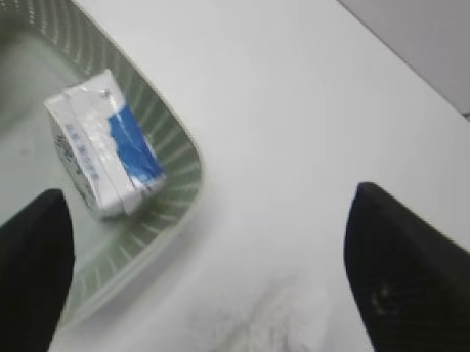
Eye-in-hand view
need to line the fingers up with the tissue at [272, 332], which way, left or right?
right
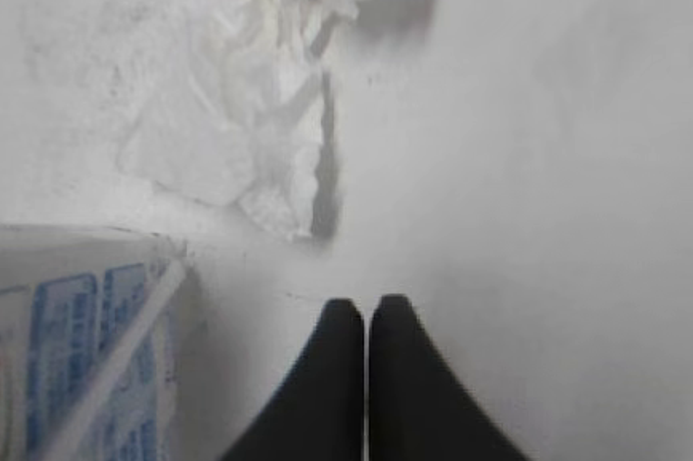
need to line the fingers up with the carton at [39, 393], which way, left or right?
left
